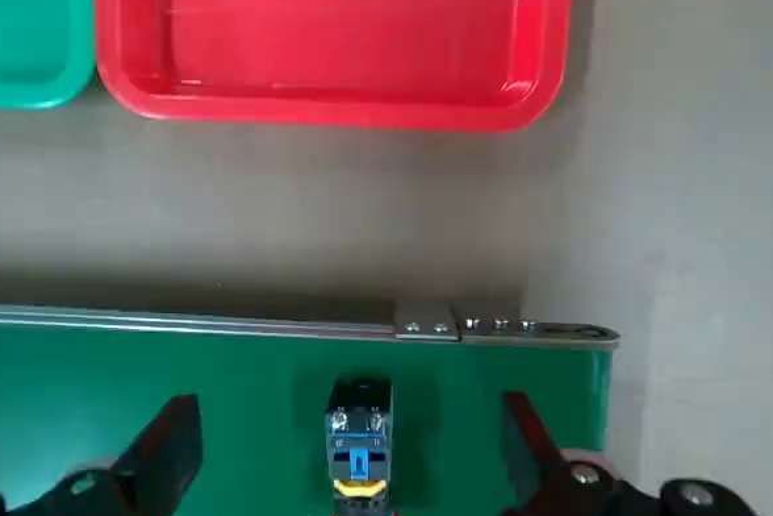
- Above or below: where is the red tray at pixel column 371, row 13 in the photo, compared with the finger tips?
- Above.
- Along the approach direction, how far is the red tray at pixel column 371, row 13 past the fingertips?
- 6.6 in.
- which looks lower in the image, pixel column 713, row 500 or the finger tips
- Pixel column 713, row 500.
